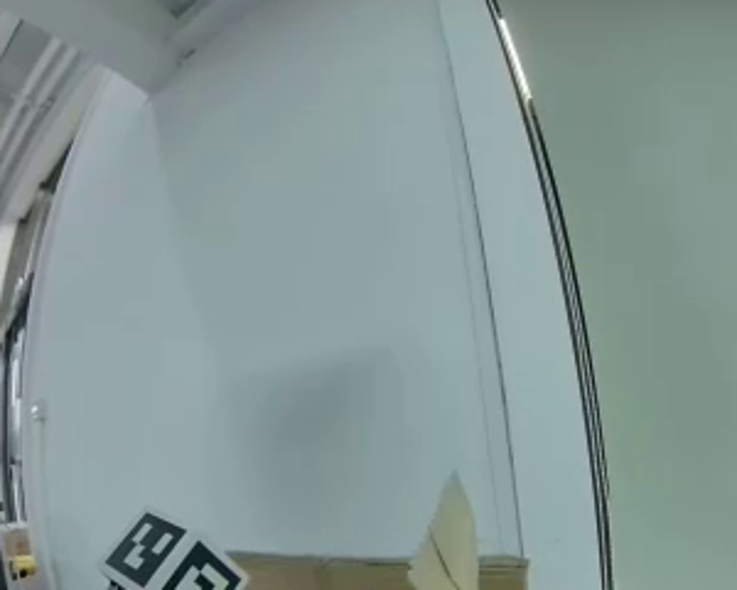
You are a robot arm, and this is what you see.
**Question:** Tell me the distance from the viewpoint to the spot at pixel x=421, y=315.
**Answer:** I'd estimate 0.56 m.

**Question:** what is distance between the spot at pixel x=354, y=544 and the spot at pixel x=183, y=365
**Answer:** Approximately 0.59 m.

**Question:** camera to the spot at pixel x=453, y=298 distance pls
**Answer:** It's about 0.54 m away.

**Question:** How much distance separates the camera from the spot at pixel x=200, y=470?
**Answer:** Maybe 0.73 m.

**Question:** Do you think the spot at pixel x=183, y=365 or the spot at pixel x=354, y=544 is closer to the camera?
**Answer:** That would be the spot at pixel x=354, y=544.

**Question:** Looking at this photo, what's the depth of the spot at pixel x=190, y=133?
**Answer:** Depth: 1.23 m.

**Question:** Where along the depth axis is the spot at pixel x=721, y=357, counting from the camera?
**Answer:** Close to 0.40 m.

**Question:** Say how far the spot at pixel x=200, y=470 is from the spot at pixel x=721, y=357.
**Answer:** Approximately 1.00 m.

